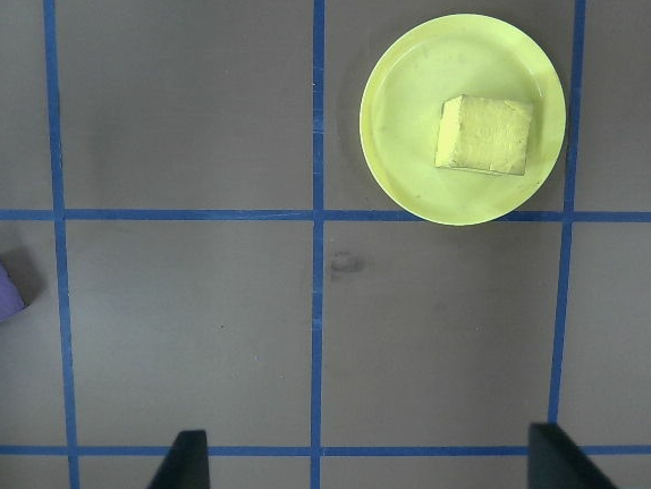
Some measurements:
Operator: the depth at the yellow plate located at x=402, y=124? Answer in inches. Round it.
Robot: 19 in
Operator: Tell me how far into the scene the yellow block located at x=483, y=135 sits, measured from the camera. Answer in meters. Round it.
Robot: 0.43 m
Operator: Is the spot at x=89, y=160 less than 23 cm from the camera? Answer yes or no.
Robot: no
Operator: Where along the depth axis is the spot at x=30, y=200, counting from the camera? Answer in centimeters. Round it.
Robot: 49 cm
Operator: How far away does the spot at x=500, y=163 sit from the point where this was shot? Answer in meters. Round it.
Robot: 0.43 m
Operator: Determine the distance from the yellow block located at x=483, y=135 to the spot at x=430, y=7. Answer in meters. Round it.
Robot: 0.14 m
